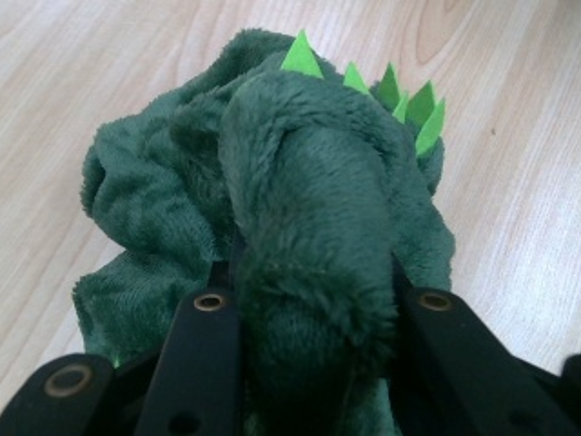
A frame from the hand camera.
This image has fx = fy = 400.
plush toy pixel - (311, 226)
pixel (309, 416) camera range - 0.073 m.
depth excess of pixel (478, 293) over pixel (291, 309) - 0.136 m.
